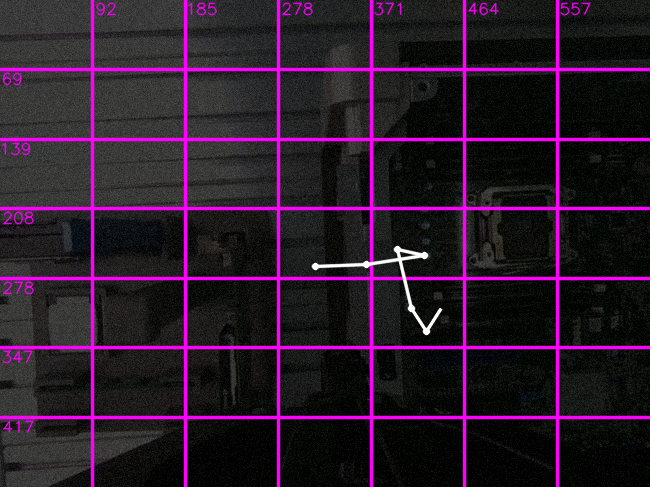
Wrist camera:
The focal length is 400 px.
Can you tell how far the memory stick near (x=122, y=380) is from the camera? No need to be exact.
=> Its depth is about 0.36 m.
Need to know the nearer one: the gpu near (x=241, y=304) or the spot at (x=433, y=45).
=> Going with the spot at (x=433, y=45).
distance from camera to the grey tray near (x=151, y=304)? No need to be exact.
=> Close to 0.23 m.
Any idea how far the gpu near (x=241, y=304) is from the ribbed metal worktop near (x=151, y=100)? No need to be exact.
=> 0.21 m or so.
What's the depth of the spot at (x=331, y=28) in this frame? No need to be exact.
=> That's 0.37 m.
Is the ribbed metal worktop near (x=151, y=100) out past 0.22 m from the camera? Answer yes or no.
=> yes
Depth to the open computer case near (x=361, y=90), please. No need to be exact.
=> The camera is 0.21 m from the open computer case near (x=361, y=90).
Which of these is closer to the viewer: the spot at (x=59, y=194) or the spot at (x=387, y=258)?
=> The nearer one is the spot at (x=387, y=258).
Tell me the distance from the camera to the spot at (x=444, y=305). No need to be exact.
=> It's about 0.36 m away.
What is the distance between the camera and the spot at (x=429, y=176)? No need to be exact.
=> Roughly 0.35 m from the viewpoint.
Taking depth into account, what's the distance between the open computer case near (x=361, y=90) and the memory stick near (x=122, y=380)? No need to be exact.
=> The distance is about 0.32 m.
